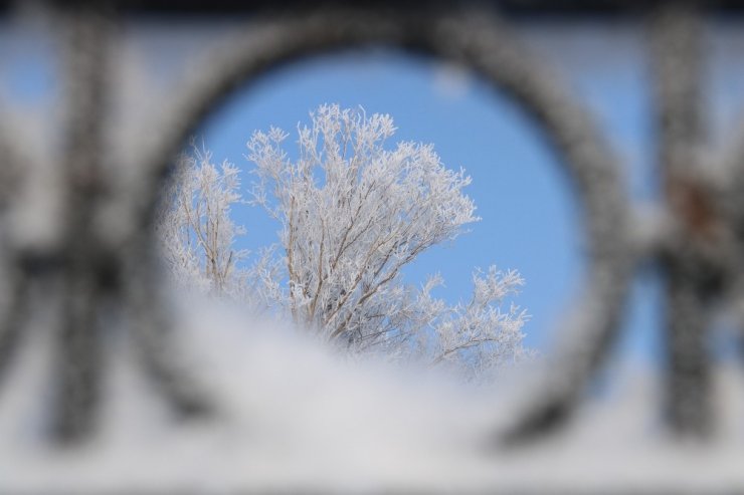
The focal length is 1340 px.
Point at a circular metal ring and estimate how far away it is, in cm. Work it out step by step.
Pixel: (505, 76)
Edges: (255, 24), (629, 273)
Span in pixels = sqrt((629 - 255)^2 + (273 - 24)^2) = 449 px
Real span ≈ 11.5 cm
Distance from the camera = focal length * real span / span in pixels = 1340 * 11.5 / 449 = 34.3 cm
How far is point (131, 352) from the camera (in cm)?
34.8
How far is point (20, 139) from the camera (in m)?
0.353
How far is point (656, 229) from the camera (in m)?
0.339
